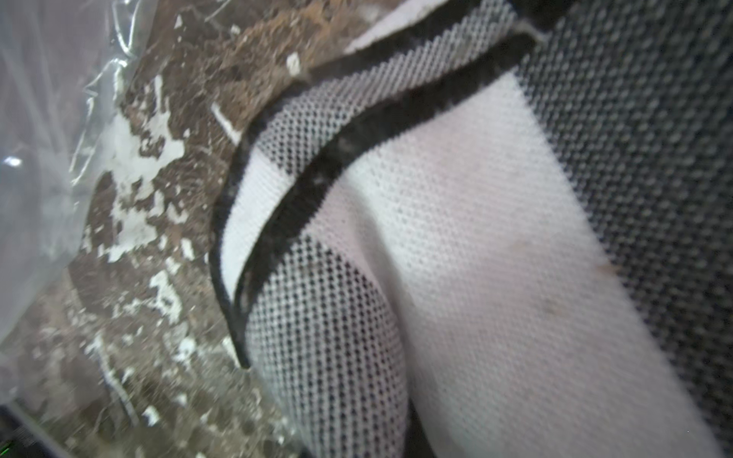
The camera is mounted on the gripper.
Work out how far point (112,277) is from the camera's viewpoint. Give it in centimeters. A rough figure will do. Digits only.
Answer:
20
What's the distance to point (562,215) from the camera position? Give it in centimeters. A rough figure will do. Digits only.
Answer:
6
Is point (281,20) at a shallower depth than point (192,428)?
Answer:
yes
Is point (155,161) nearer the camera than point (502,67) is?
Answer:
no
